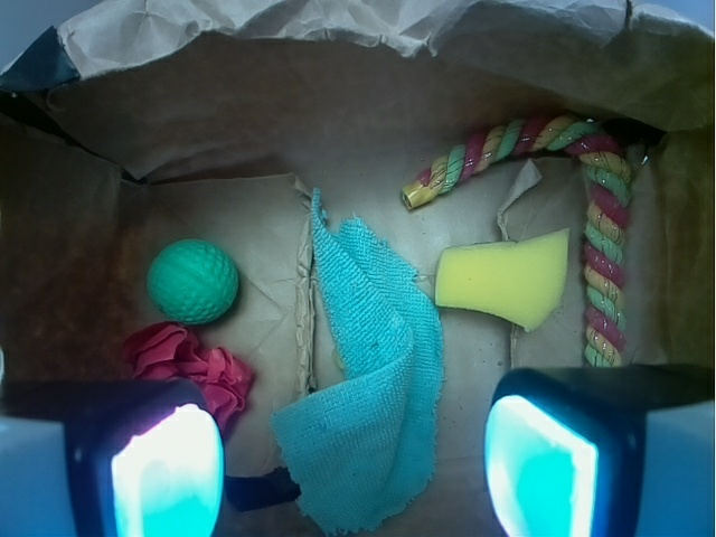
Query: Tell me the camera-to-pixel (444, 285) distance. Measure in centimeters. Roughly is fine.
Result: 18 centimetres
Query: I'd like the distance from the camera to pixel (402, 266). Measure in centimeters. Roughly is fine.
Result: 19 centimetres
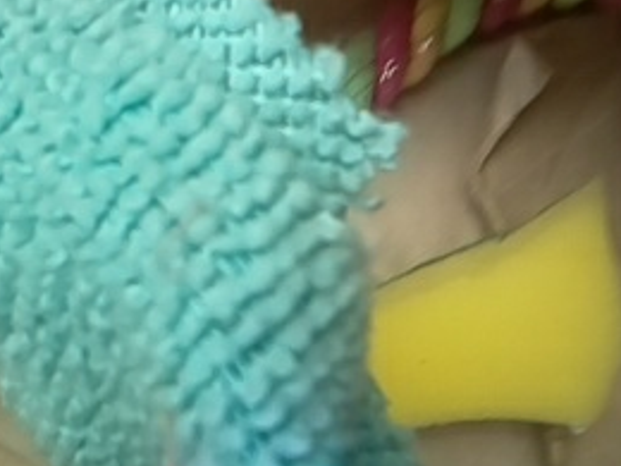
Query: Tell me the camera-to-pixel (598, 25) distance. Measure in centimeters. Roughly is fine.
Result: 20 centimetres
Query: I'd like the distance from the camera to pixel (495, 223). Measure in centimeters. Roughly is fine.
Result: 19 centimetres
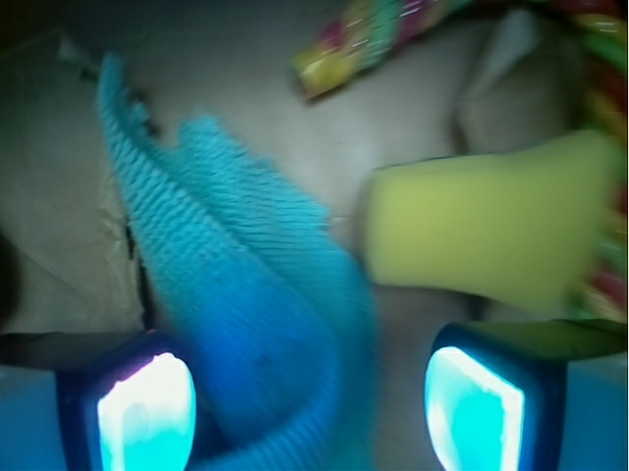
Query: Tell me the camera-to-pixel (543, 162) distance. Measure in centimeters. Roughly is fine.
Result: 7 centimetres
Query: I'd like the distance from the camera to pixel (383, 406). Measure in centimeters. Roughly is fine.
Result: 11 centimetres
